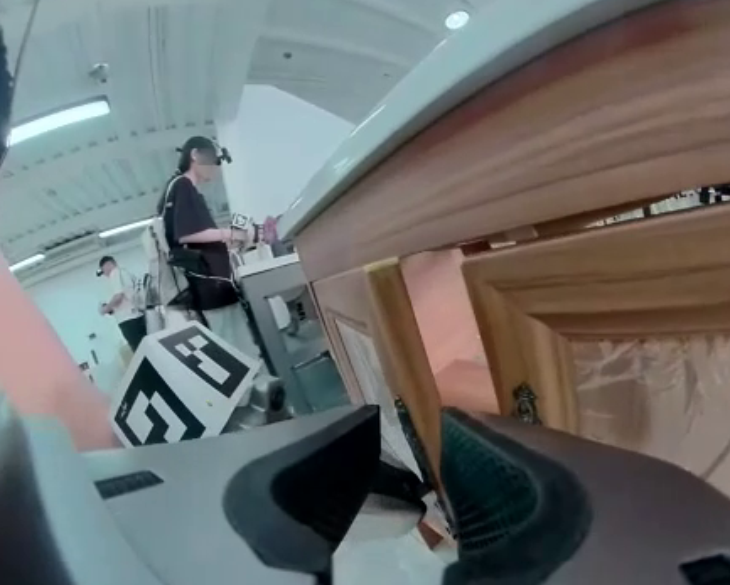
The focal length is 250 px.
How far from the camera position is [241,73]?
1.83m

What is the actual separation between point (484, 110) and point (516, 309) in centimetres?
10.6

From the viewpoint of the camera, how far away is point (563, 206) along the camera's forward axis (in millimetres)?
87

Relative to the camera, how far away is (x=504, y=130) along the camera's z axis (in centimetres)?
9.7

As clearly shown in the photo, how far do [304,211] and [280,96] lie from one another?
4.60 m

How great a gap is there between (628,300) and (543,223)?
5.2 centimetres

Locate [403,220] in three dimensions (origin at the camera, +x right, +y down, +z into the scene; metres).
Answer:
(0.027, -0.052, 0.177)

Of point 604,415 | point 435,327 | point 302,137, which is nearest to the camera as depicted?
point 604,415

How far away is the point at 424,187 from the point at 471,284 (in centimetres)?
6.8

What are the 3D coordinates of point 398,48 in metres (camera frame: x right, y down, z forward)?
(0.589, -6.195, 4.866)

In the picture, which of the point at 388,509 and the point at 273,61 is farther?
the point at 273,61

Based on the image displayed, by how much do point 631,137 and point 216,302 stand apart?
131.1 cm

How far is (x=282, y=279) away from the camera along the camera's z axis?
0.90 m

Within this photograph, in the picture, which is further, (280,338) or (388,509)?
(280,338)

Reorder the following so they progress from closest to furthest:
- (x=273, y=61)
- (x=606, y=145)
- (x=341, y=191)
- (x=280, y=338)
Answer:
(x=606, y=145) → (x=341, y=191) → (x=280, y=338) → (x=273, y=61)

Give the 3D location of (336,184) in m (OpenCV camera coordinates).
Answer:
(-0.026, -0.092, 0.210)

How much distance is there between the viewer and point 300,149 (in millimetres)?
3591

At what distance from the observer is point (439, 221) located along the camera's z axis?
0.15 meters

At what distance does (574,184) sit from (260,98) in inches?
183.12

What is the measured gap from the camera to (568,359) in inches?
4.12

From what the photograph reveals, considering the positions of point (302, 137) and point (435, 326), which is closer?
point (435, 326)

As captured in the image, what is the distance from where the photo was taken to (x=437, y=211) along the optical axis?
0.15 meters

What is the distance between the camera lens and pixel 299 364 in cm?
92.6
